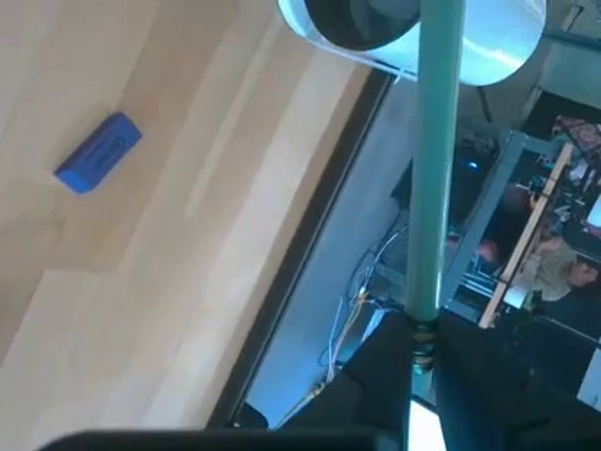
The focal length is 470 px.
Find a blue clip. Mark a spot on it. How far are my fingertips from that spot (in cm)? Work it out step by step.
Where the fingertips would meet: at (410, 336), depth ≈ 10.9 cm
Blue clip: at (96, 152), depth ≈ 25.6 cm
Forward = object depth - fingertip depth = 25.6 - 10.9 = 14.7 cm
Right of the fingertips ≈ -15.8 cm
Down from the fingertips ≈ -7.6 cm
Total distance = √(forward² + right² + down²) = √(14.7² + (-15.8)² + (-7.6)²) = 22.9 cm
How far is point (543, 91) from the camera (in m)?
3.549
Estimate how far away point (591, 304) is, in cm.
281.6
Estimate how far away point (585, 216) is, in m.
2.630
